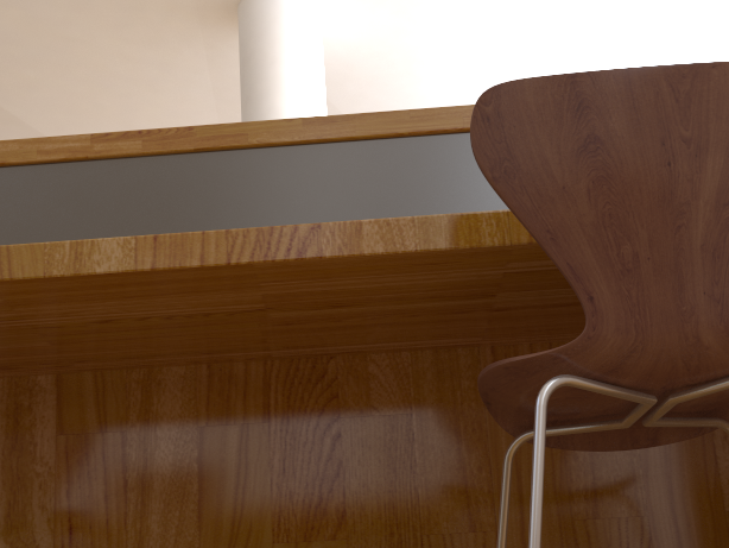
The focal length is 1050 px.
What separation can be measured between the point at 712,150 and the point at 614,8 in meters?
4.44

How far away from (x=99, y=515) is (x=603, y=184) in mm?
972

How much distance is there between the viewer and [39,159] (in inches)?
75.3

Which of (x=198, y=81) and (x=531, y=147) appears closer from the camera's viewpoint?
(x=531, y=147)

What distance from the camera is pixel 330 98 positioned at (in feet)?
20.7

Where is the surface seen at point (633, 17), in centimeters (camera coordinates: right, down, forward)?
(134, -128, 544)

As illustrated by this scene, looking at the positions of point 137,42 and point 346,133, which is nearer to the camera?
point 346,133

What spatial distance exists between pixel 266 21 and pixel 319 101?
0.48 meters

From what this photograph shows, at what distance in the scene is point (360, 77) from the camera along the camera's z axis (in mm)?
6083

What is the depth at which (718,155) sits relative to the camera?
1.16 metres

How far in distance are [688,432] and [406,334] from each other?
45 cm

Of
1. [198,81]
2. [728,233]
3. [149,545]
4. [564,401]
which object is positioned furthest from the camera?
[198,81]

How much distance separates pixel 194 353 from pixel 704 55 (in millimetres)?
3469

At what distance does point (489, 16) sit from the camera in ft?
17.9

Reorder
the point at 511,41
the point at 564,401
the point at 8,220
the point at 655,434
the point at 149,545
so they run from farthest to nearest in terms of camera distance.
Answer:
1. the point at 511,41
2. the point at 8,220
3. the point at 149,545
4. the point at 655,434
5. the point at 564,401

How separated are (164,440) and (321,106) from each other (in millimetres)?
3690

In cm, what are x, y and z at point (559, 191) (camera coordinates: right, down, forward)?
(21, -9, 116)

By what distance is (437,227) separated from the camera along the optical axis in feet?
4.35

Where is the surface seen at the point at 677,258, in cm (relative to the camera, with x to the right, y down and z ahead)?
(33, -2, 114)

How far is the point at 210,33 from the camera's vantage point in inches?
226

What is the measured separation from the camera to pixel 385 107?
639cm

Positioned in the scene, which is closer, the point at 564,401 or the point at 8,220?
the point at 564,401

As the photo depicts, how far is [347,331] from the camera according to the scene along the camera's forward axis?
1.61 metres
